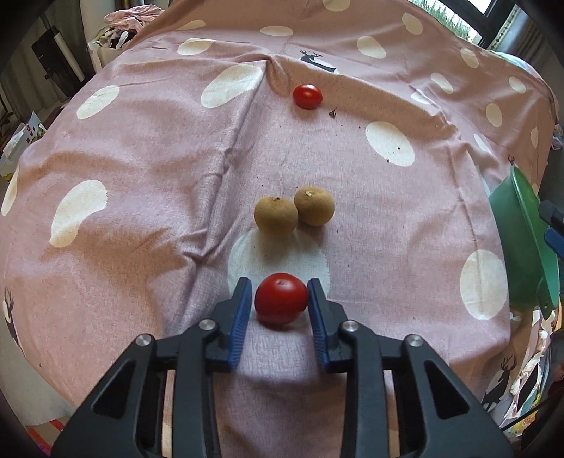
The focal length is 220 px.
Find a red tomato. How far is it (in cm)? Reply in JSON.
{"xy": [281, 298], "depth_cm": 10.5}
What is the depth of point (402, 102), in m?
0.205
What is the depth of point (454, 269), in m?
0.149
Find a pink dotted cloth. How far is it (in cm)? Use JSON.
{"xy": [141, 148], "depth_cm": 15.0}
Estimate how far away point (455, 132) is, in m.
0.206
